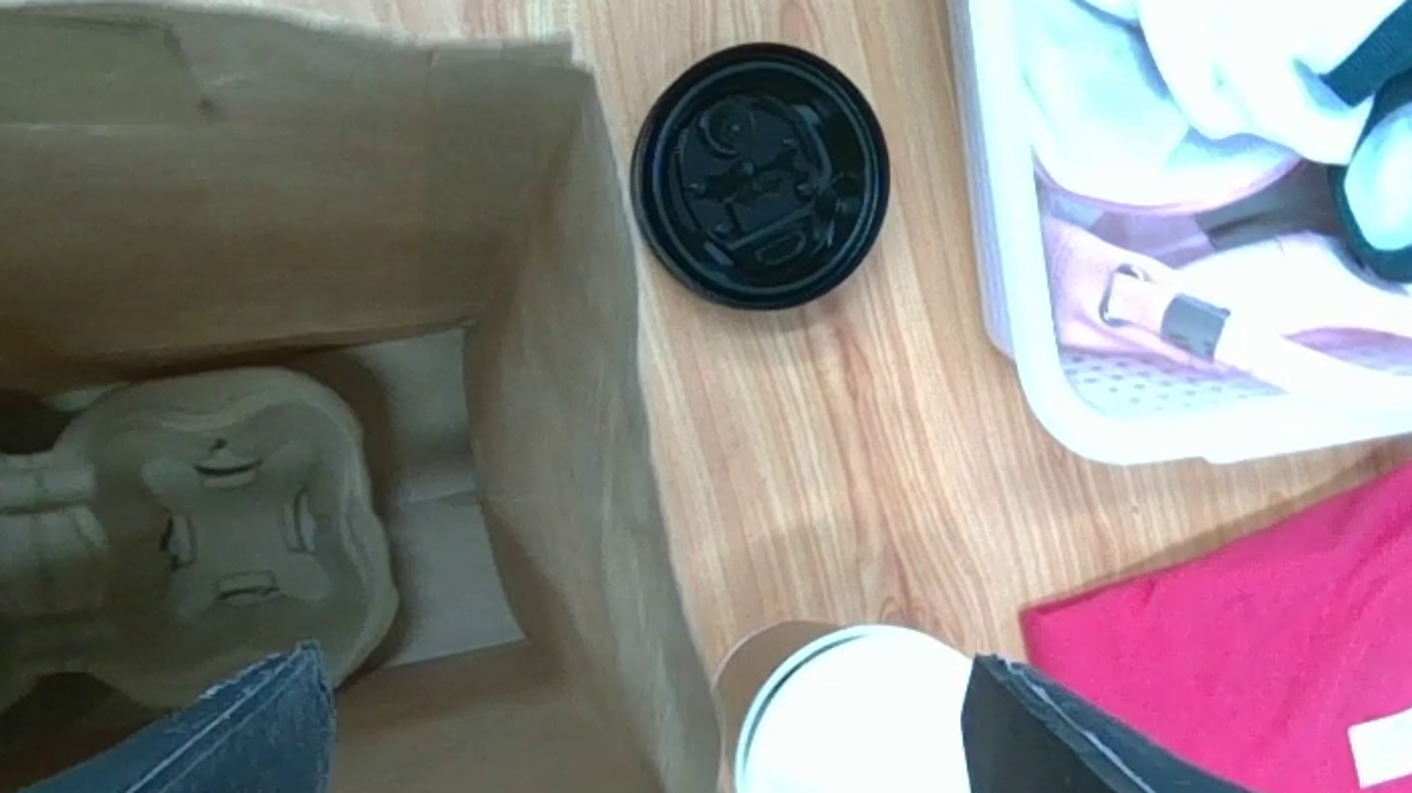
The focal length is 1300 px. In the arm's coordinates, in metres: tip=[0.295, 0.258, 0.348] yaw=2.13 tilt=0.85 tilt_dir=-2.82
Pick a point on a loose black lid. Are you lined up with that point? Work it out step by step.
Loose black lid: pixel (762, 172)
Where the gripper would land, going straight down: (426, 523)
Offset right in the image ≈ 0.119 m
Offset up in the image ≈ 0.124 m
Image right, in the arm's axes = (cos(yaw), sin(yaw)) = (cos(2.13), sin(2.13)) = (-0.531, 0.848)
Image up, in the arm's axes = (-sin(yaw), cos(yaw)) = (-0.848, -0.531)
Move = offset right * image right + offset up * image up = 0.119 * (-0.531, 0.848) + 0.124 * (-0.848, -0.531) = (-0.168, 0.035) m
Goal = tip + move = (0.295, 0.258) + (-0.168, 0.035) = (0.127, 0.293) m
Length of the move = sqrt((-0.168)^2 + 0.035^2) = 0.172 m
Lined up (within 0.02 m)? 0.172 >= 0.02, so no
